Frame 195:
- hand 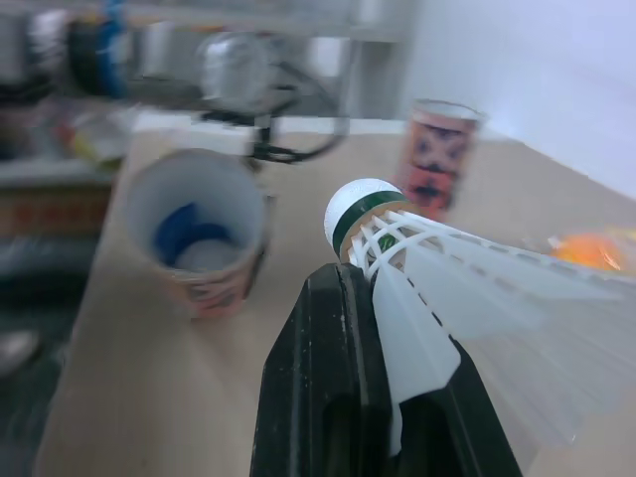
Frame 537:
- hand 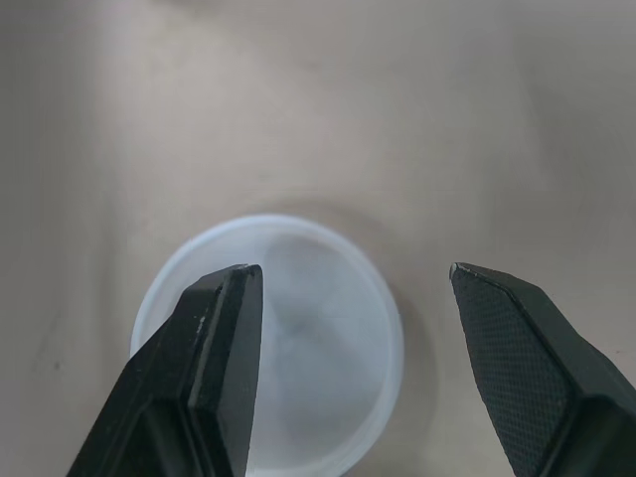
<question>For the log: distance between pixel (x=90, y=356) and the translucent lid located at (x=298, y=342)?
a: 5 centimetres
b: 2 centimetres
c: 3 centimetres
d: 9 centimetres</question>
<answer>a</answer>
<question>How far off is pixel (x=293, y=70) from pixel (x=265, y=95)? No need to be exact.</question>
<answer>1 centimetre</answer>
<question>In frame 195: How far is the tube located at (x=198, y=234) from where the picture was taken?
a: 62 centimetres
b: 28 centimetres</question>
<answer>b</answer>
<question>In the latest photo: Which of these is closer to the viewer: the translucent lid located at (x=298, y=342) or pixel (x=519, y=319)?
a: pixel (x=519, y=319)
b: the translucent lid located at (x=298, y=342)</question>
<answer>a</answer>
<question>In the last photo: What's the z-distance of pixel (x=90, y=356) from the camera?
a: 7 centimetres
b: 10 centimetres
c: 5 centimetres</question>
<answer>b</answer>
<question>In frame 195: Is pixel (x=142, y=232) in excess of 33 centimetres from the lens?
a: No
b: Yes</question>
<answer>a</answer>
